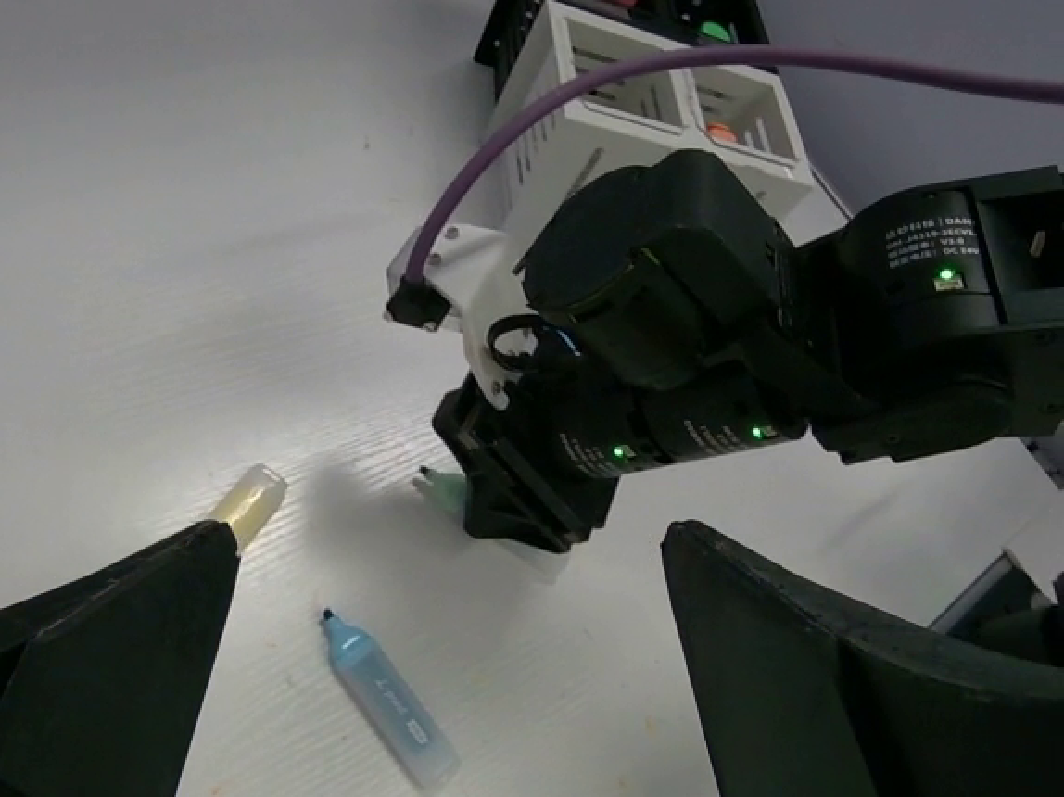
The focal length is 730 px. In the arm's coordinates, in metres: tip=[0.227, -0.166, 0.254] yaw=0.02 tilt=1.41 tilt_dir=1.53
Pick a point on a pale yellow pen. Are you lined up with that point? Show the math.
Pale yellow pen: at (251, 501)
Spot straight below the gripper: (296, 719)
Error right in the image ~ -0.037 m
Error up in the image ~ 0.104 m
Image right, in the arm's axes = (cos(yaw), sin(yaw)) = (cos(0.02), sin(0.02)) = (1.000, 0.020)
Image up, in the arm's axes = (-sin(yaw), cos(yaw)) = (-0.020, 1.000)
Move = error right * image right + error up * image up = -0.037 * (1.000, 0.020) + 0.104 * (-0.020, 1.000) = (-0.039, 0.103) m
Goal = tip + move = (0.227, -0.166) + (-0.039, 0.103) = (0.188, -0.063) m
Length of the move = sqrt((-0.039)**2 + 0.103**2) = 0.110 m
Lined up (within 0.02 m)? 0.110 >= 0.02, so no
